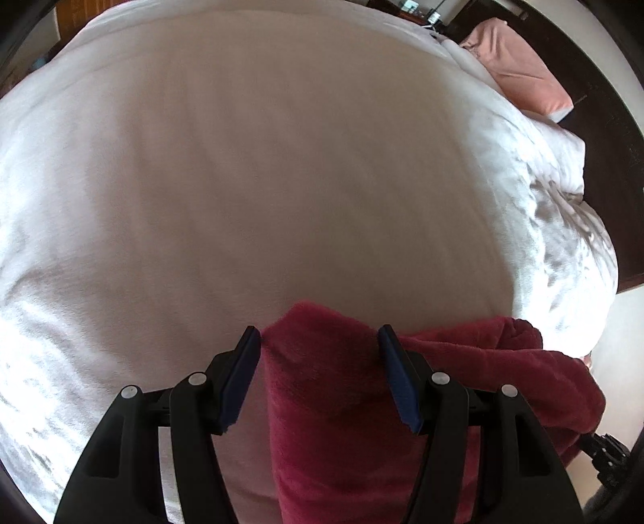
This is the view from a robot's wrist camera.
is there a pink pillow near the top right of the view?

yes, there is

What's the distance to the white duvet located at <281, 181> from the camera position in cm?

Approx. 17.6 cm.

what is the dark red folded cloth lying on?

the white bedding

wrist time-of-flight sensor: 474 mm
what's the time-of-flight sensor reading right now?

474 mm

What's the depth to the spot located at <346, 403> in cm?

Approx. 13.0 cm.

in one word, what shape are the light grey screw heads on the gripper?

round

